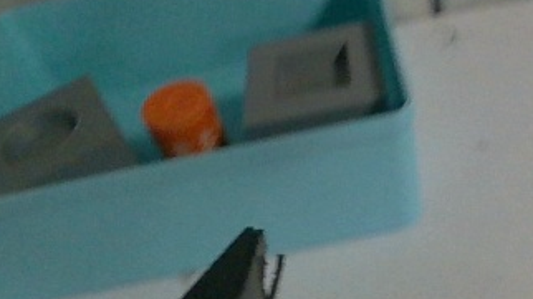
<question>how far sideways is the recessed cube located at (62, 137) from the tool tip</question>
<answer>Something like 0.207 m to the left.</answer>
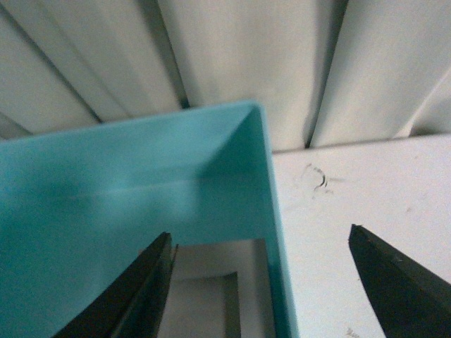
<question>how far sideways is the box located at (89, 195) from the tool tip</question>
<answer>Something like 0.173 m to the left.</answer>
